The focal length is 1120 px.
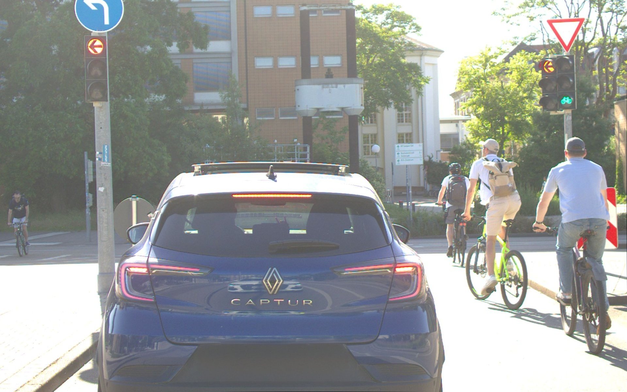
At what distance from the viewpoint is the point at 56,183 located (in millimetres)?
63671

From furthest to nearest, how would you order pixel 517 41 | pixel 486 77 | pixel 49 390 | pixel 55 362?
pixel 486 77 > pixel 517 41 > pixel 55 362 > pixel 49 390

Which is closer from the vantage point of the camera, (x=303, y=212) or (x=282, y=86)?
(x=303, y=212)

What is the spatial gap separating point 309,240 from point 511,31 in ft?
226

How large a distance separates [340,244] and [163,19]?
51.8 m

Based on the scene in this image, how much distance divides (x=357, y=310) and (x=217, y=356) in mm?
704

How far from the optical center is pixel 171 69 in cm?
5511

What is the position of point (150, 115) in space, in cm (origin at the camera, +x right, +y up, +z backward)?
(-765, 363, -5317)

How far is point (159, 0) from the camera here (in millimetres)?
64411

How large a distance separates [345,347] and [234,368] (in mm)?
541

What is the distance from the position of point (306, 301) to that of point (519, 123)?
72580mm

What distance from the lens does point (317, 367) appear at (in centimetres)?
536

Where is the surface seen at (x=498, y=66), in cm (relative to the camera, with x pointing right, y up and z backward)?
(1319, 878, -7898)

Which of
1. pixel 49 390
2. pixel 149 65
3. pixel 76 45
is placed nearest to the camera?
pixel 49 390

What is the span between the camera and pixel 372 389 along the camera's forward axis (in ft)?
17.5

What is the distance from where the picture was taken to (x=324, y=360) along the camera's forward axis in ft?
17.5

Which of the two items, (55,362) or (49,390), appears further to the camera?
(55,362)

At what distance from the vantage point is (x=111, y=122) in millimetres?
52418

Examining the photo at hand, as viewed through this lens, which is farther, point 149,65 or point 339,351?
point 149,65

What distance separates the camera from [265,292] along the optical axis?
5.30 meters

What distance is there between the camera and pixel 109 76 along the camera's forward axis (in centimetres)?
6467

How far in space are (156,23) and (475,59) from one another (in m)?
29.9

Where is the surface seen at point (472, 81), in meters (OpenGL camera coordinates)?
(11.37, 7.80, -79.25)
